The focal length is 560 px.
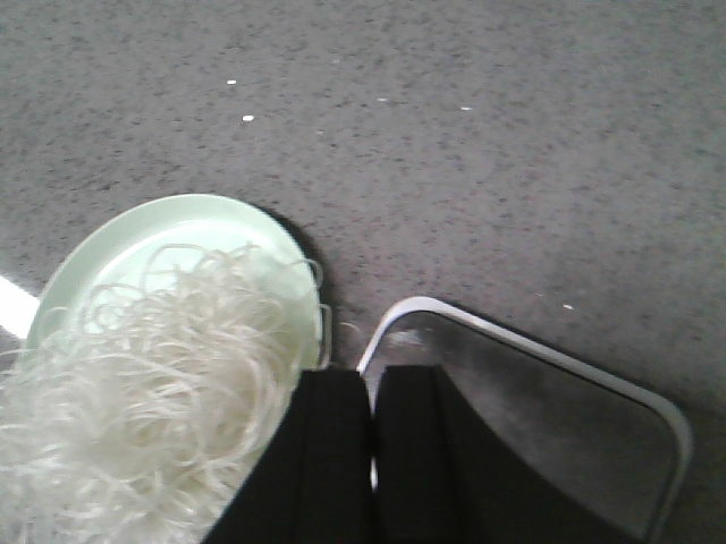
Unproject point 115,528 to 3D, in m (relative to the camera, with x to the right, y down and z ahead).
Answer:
(-0.112, 0.124, 0.258)

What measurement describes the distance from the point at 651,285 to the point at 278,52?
0.889 ft

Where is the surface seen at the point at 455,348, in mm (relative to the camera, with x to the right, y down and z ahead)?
(44, 42, 259)

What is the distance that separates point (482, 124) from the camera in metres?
0.33

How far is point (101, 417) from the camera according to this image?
267 mm

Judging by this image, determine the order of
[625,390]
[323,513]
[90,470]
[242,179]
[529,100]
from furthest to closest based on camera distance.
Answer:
[242,179] → [529,100] → [90,470] → [625,390] → [323,513]

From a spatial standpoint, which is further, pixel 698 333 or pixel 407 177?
pixel 407 177

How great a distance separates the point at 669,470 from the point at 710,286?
0.10 metres

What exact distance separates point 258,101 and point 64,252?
161 mm

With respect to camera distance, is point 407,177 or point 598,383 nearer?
point 598,383

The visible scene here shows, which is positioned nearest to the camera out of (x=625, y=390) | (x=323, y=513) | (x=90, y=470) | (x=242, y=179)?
(x=323, y=513)

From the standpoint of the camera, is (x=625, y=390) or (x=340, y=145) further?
(x=340, y=145)

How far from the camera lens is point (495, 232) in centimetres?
30.9

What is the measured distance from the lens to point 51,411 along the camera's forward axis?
286 mm

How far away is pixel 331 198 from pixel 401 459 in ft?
0.86

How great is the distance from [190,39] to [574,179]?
27.9 cm

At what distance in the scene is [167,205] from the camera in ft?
1.12

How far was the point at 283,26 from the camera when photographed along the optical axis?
386mm

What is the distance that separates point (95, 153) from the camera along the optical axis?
387 mm

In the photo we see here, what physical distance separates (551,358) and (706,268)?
0.10 metres

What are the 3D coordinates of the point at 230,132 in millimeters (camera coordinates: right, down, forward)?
(-84, -83, 367)

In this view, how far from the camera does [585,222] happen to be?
30.0 cm

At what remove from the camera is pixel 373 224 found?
325 millimetres
